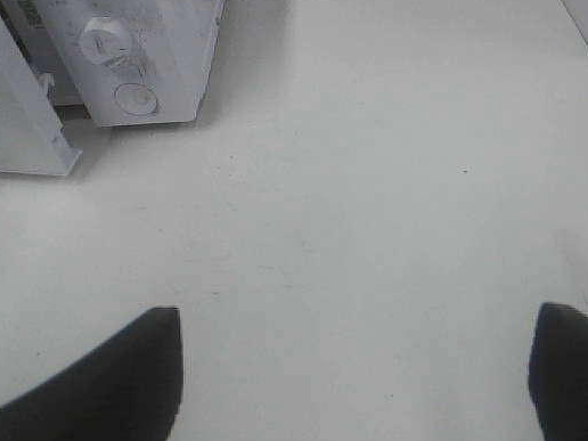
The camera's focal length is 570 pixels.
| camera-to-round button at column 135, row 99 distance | 50.5 centimeters |
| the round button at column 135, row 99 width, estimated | 3.5 centimeters |
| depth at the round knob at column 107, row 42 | 44.4 centimeters |
